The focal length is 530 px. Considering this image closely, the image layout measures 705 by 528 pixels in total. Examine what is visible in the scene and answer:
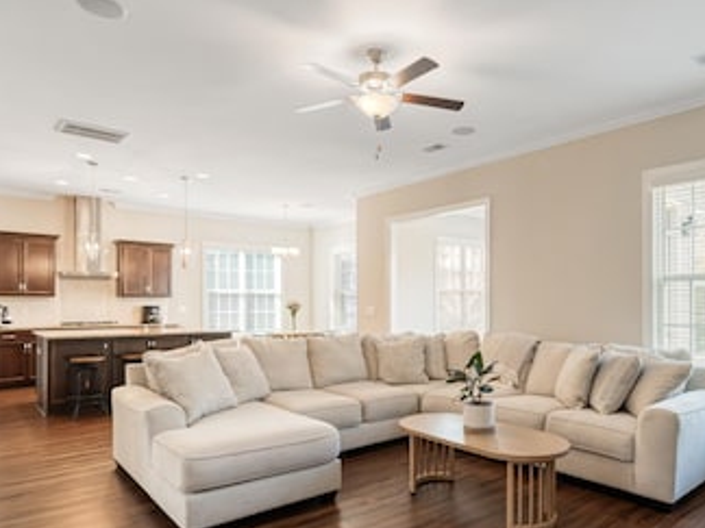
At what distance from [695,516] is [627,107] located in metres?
3.17

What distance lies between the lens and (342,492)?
346 centimetres

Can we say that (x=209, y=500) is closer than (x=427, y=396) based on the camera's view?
Yes

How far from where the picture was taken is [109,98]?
463cm

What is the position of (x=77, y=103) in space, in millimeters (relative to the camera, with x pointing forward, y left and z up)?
(4767, 2210, 1294)

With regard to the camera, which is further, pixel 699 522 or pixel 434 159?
pixel 434 159

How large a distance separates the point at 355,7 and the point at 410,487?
297 centimetres

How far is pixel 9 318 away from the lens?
825cm

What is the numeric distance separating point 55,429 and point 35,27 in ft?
12.4

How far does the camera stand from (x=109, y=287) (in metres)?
9.15

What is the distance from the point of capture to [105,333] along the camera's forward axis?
6534 mm

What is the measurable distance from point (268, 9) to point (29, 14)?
4.56 ft

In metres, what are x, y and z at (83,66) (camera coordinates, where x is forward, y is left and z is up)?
(4.03, 1.82, 1.35)

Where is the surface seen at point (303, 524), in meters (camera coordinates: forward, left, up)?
(2.96, 0.26, -1.49)

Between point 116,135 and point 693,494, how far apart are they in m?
5.86

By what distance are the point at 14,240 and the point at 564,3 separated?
8061 mm

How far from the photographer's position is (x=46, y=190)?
8.40m

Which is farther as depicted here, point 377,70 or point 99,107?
point 99,107

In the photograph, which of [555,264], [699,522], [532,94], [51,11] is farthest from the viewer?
[555,264]

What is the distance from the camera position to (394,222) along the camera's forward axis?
24.0ft

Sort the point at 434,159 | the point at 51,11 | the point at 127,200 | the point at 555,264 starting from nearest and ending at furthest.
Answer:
the point at 51,11
the point at 555,264
the point at 434,159
the point at 127,200

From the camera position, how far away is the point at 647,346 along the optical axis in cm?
417

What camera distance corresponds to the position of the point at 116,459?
4.09 meters
